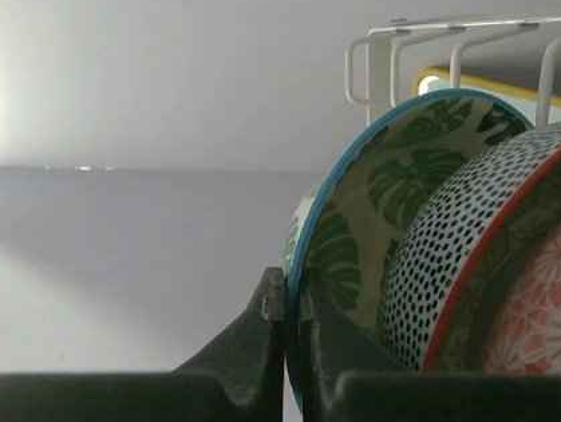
Depth to the spot at 556,315, please.
0.084 metres.
Quick one: depth of the spot at 154,178?
0.785 metres.
Work out whether the dotted bowl at pixel 463,232 or the spot at 421,390 is the more distant one.
The dotted bowl at pixel 463,232.
How far is the spot at 546,235 from the leaf bowl at pixel 396,182?
0.079 metres.
